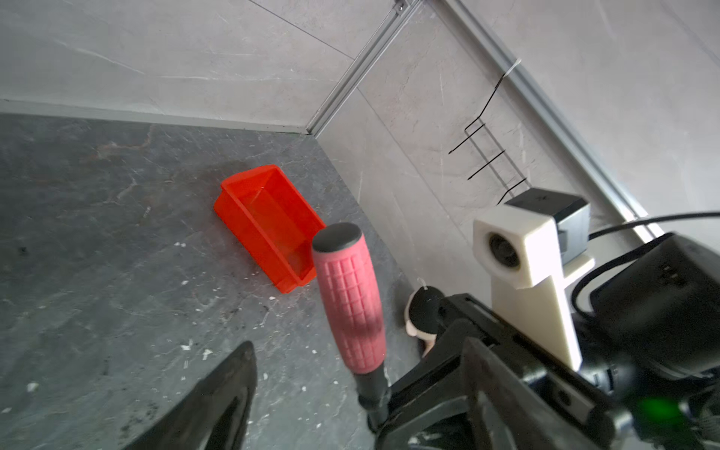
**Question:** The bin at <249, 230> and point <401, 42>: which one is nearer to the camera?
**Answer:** bin at <249, 230>

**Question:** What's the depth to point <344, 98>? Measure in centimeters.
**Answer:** 74.7

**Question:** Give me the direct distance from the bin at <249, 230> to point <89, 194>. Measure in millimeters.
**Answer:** 188

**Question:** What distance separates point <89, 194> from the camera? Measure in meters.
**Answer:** 0.311

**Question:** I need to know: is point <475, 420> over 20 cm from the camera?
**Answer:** no

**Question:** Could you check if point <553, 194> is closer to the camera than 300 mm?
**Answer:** yes

